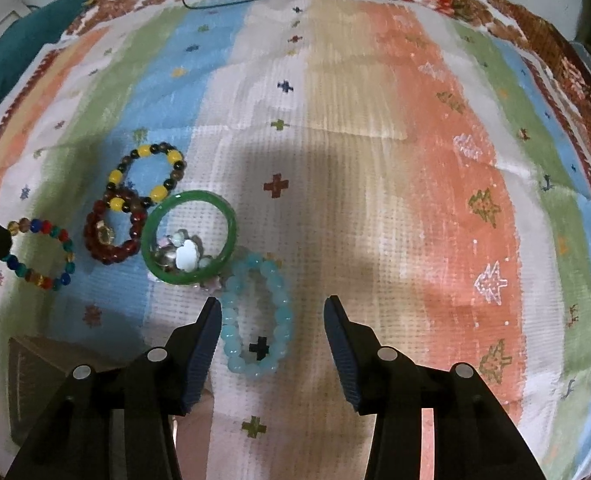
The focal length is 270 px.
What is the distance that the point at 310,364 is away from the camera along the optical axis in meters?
0.156

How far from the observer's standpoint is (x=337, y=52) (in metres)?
0.263

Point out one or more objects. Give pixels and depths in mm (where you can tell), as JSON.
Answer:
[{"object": "multicoloured bead bracelet", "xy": [42, 254]}, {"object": "dark red bead bracelet", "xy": [115, 235]}, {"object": "striped cloth", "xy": [365, 140], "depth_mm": 212}, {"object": "pale blue bead bracelet", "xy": [256, 317]}, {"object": "green bangle", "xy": [190, 237]}]

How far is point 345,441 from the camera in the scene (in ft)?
0.445

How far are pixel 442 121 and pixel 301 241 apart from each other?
199mm

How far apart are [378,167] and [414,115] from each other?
88mm

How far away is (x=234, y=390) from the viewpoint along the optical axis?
0.151m

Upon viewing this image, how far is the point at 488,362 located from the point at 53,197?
1.462 ft

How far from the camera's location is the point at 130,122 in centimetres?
22.7

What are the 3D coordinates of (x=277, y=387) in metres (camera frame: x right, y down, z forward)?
(-0.010, 0.094, 0.150)

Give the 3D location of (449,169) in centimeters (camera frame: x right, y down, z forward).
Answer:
(13.9, -6.3, 20.6)

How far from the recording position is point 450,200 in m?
0.197

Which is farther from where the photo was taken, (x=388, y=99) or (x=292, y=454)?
(x=388, y=99)

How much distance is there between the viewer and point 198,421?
124 millimetres

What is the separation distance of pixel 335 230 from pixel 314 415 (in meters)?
0.126

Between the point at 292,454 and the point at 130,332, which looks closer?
the point at 292,454

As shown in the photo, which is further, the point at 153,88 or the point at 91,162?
the point at 153,88

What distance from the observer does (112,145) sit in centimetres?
21.8
